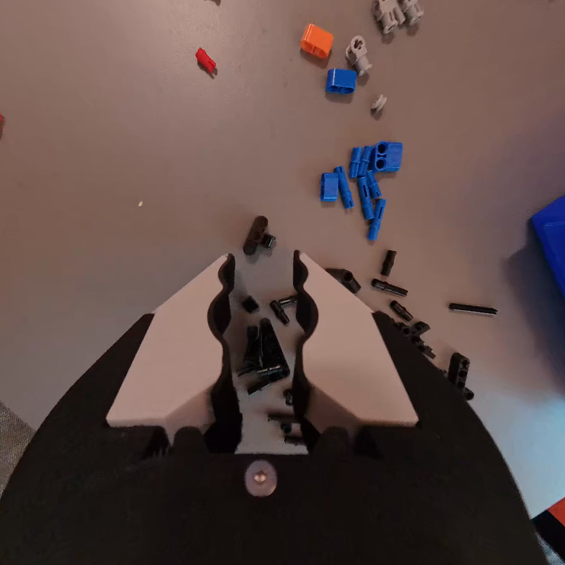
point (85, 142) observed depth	14 centimetres
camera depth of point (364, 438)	6 centimetres
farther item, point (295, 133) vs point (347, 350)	point (295, 133)
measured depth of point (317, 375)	7 centimetres
